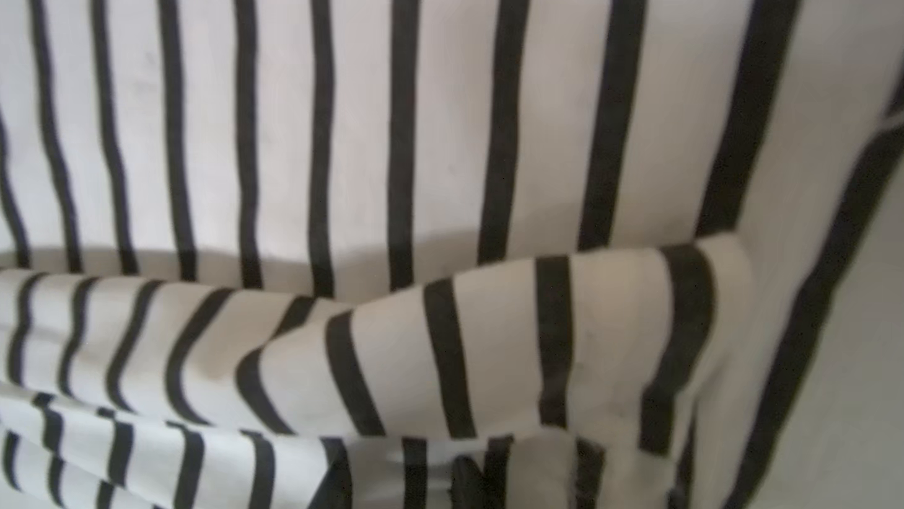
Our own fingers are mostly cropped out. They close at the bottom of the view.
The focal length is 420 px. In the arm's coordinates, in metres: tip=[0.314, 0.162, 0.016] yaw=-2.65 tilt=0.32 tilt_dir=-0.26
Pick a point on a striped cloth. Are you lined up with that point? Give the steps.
Striped cloth: pixel (264, 181)
Spot straight below the gripper: (394, 484)
Gap right in the picture: about -0.030 m
Gap up in the picture: about 0.063 m
Picture right, in the arm's axes = (cos(yaw), sin(yaw)) = (cos(-2.65), sin(-2.65)) = (-0.882, -0.472)
Picture up, in the arm's axes = (-sin(yaw), cos(yaw)) = (0.472, -0.882)
Move = gap right * picture right + gap up * picture up = -0.030 * (-0.882, -0.472) + 0.063 * (0.472, -0.882) = (0.056, -0.041) m
Goal = tip + move = (0.314, 0.162) + (0.056, -0.041) = (0.370, 0.121) m
Distance to move = sqrt(0.056^2 + (-0.041)^2) = 0.069 m
Lined up (within 0.02 m)? 0.069 >= 0.02, so no
